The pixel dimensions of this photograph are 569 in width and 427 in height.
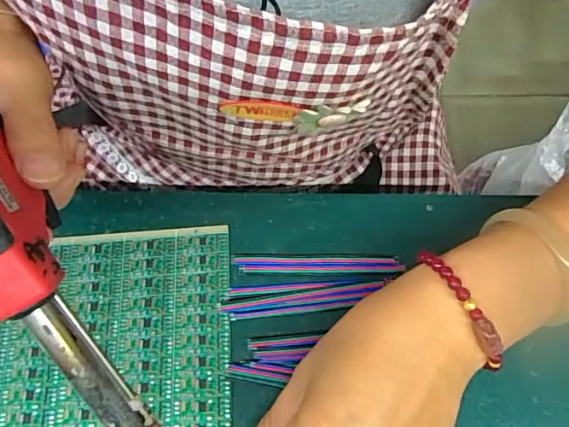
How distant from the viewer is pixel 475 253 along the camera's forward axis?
0.214 metres

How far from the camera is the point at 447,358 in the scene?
20.3 cm

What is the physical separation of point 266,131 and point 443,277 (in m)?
0.125

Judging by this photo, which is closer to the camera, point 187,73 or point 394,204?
point 187,73

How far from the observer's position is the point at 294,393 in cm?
22.5

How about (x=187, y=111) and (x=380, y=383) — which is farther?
(x=187, y=111)

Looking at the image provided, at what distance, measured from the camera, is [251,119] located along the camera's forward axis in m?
0.260

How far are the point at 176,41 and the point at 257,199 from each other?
0.381ft

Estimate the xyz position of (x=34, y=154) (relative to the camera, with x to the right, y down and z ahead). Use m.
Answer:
(-0.107, -0.025, 0.209)

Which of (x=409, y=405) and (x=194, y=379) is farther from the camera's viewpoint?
(x=194, y=379)

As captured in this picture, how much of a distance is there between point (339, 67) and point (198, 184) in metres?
0.207

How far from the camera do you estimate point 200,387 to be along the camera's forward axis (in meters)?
0.264

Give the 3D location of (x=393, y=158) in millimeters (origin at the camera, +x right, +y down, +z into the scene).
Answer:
(96, -48, 418)

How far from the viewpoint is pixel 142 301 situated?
0.285 meters

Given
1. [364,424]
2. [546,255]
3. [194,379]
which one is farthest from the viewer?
[194,379]

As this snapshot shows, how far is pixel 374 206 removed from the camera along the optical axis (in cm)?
30.0

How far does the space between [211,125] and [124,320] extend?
4.91 inches

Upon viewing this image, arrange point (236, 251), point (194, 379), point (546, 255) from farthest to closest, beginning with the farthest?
point (236, 251) > point (194, 379) > point (546, 255)

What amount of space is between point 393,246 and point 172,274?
5.31 inches

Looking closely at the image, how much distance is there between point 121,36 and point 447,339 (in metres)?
0.197

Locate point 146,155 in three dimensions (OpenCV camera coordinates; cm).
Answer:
(-11.1, -4.6, 39.3)

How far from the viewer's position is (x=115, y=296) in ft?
0.942

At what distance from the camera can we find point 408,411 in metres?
0.193
